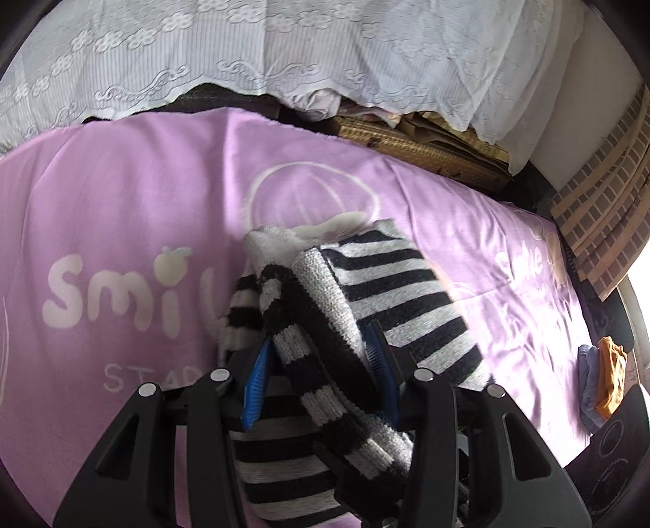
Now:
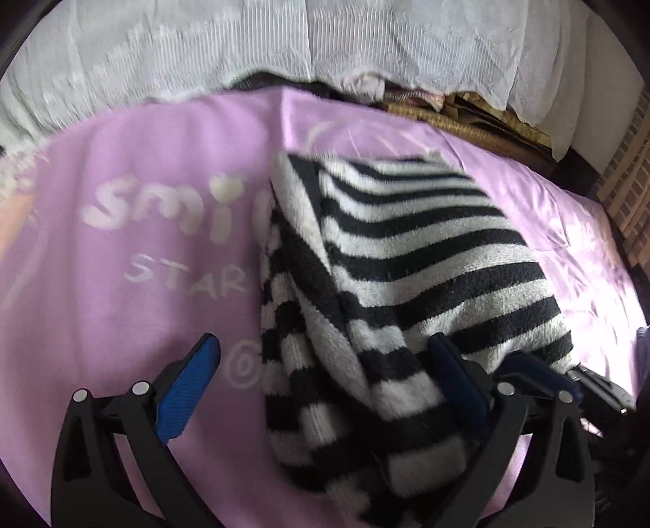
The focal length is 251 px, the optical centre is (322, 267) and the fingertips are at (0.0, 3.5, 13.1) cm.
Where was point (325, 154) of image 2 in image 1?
[268, 220]
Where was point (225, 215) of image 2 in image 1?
[173, 303]
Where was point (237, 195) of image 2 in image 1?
[182, 275]
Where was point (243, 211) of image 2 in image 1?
[189, 295]
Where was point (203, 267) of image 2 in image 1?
[164, 367]
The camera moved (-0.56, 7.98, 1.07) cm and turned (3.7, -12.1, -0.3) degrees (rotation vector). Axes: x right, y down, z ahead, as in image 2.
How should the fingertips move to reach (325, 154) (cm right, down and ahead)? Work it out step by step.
In image 1: (268, 220)
Lens distortion: too large to triangulate
Depth ~ 24.3 cm
Right of the camera ~ 0.3 cm
Down from the camera ~ -11.8 cm
From the fingertips = (right, down, depth) - fingertips = (0.3, -11.8, 24.3) - (0.0, 3.5, 13.1) = (0.3, -15.3, 11.2) cm
Is that point where the fingertips would close? no
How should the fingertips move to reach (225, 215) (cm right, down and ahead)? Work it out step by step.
In image 1: (173, 303)
Lens distortion: too large to triangulate
Depth ~ 17.4 cm
Right of the camera ~ -7.2 cm
Down from the camera ~ -3.9 cm
From the fingertips = (right, down, depth) - fingertips = (-7.2, -3.9, 17.4) - (0.0, 3.5, 13.1) = (-7.2, -7.4, 4.3) cm
Is that point where the fingertips would close? no
